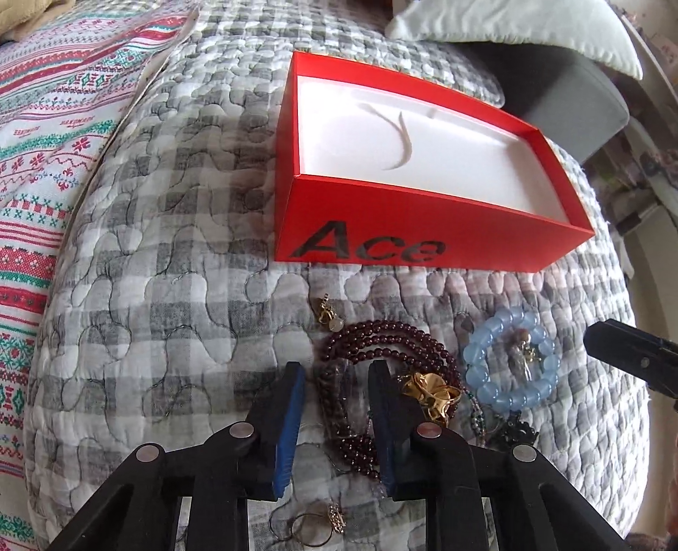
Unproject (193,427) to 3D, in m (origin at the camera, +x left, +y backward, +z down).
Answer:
(0.056, -0.102, 0.054)

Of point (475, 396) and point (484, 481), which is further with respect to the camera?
point (475, 396)

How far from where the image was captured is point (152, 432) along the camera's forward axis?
96 millimetres

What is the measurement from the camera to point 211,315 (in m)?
0.12

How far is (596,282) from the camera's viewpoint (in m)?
0.23

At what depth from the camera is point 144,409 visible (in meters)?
0.10

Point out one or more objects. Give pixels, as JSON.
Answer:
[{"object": "dark red bead bracelet", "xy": [382, 339]}]

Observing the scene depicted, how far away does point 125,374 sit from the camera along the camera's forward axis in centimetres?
10.3

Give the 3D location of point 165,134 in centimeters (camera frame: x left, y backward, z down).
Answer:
(10.7, -15.4, -9.2)

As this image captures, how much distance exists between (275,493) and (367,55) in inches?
13.79

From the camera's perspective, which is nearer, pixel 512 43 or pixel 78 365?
pixel 78 365

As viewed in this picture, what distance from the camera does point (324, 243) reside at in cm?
13.2

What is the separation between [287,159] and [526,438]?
0.17 m

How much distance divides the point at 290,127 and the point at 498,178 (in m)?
0.13

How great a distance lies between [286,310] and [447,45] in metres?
0.50

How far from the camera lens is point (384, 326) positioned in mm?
141

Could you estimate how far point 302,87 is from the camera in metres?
0.14
